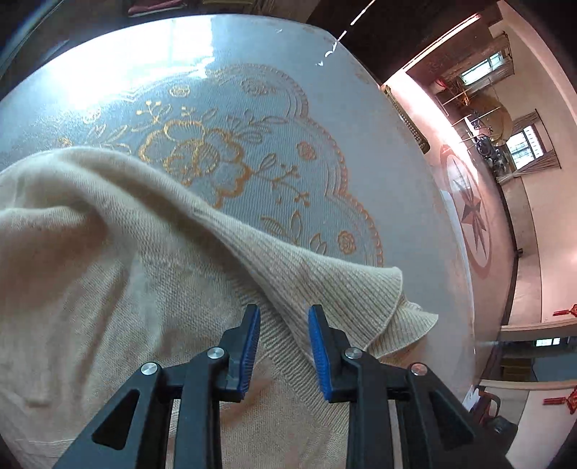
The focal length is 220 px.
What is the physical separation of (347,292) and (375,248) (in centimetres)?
8.9

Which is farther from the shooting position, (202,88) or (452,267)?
(452,267)

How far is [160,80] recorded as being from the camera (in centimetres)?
15.6

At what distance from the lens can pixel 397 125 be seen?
0.975ft

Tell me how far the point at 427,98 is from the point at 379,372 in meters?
4.529

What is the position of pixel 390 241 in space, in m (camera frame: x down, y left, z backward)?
(-0.013, -0.117, -0.227)

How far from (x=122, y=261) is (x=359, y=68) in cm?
48.6

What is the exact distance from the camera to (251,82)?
19.7cm

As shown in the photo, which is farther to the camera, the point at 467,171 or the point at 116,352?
the point at 467,171

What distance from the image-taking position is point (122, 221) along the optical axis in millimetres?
124

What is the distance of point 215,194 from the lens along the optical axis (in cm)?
16.3

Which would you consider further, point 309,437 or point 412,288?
point 412,288

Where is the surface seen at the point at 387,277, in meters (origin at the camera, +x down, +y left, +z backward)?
(0.019, -0.079, -0.157)

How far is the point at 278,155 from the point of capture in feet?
0.626

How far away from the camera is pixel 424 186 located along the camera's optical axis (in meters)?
0.285

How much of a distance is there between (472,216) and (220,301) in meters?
3.489

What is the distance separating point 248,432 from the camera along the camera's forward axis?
13.6 centimetres
